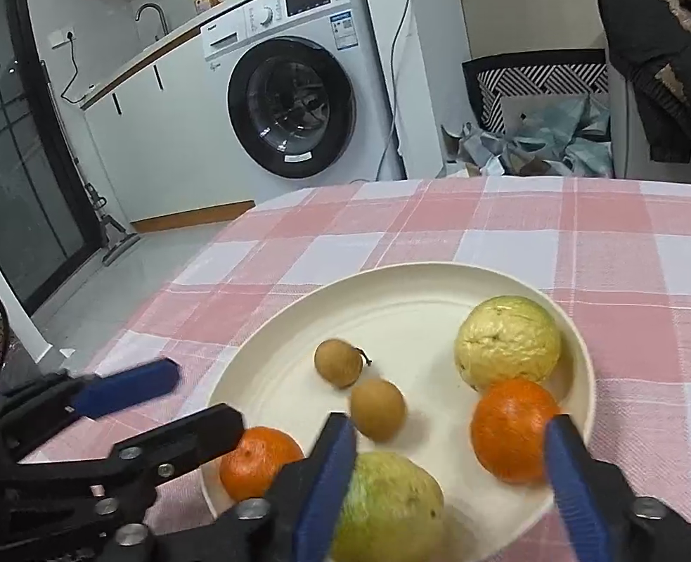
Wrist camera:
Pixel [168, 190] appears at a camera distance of 1950 millimetres.
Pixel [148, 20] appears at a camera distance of 1932 millimetres.
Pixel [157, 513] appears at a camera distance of 207 millimetres.
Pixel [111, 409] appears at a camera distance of 186 millimetres.
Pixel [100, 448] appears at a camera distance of 269 millimetres.
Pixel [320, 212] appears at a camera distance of 466 millimetres.
